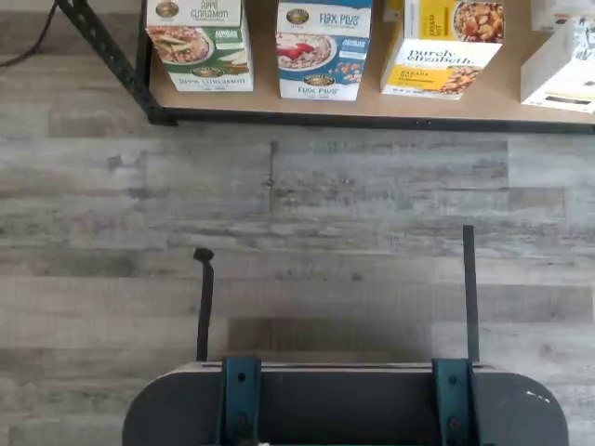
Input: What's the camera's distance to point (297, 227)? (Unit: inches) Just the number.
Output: 38.8
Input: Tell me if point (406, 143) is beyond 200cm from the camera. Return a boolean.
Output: False
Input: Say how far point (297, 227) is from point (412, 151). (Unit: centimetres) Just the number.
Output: 24.6
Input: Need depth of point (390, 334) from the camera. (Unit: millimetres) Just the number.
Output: 965
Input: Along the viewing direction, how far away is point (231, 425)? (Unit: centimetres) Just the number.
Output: 61.6
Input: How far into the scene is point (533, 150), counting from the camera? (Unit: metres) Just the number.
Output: 1.001
